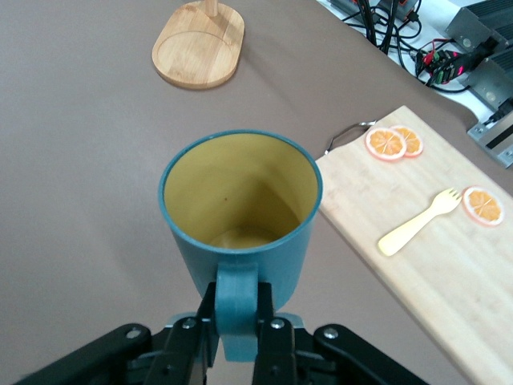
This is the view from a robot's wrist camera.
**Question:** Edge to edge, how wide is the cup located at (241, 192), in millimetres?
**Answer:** I'd put it at 69 mm.

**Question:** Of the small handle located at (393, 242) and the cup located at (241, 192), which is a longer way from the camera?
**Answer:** the small handle

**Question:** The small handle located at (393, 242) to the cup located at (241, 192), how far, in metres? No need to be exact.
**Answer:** It comes to 0.25 m.

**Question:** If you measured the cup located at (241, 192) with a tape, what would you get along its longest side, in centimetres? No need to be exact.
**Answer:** 10 cm end to end.

